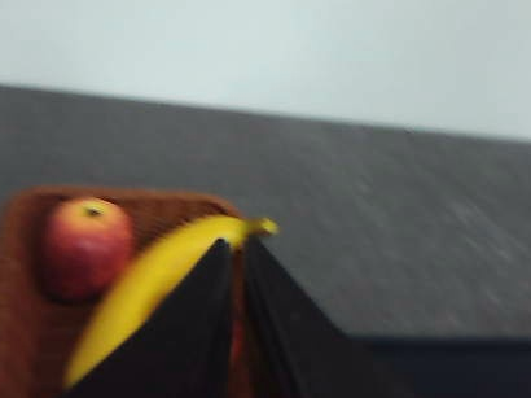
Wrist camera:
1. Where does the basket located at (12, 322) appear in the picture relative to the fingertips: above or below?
In the picture, the basket located at (12, 322) is below the fingertips.
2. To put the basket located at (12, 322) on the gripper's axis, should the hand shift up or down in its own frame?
Go down.
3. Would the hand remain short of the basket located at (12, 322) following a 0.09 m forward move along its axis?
Yep.
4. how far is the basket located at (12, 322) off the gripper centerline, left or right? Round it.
Maybe 0.15 m left.
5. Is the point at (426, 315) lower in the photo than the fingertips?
Yep.
